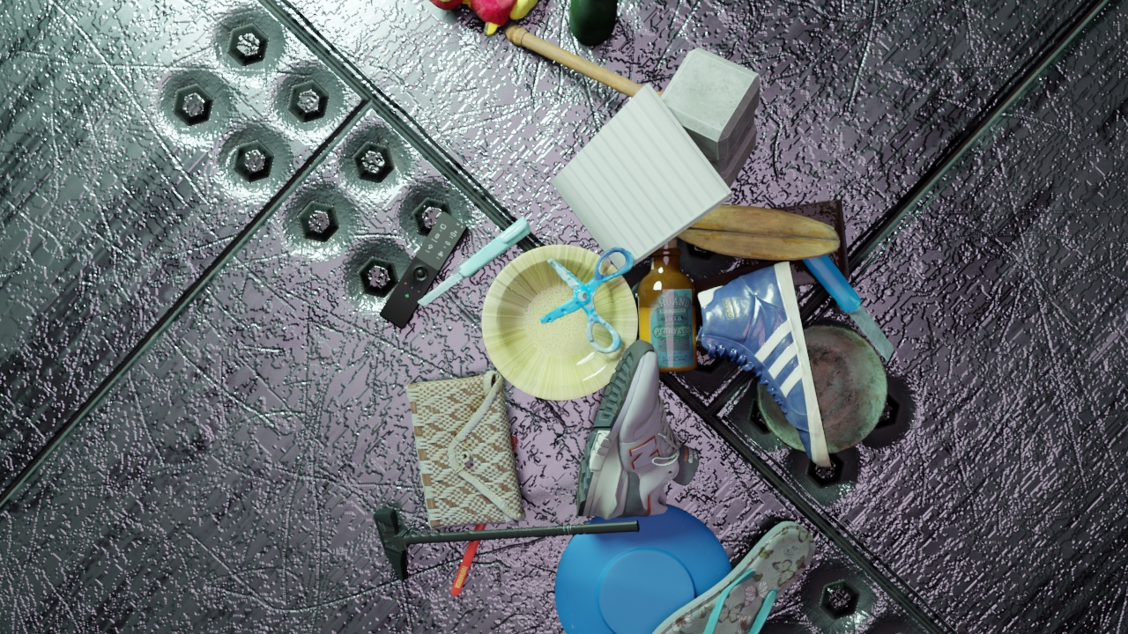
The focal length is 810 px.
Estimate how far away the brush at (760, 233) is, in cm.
94.5
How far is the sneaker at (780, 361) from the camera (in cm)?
91.7
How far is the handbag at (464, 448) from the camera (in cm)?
96.6
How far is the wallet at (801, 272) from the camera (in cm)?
97.8
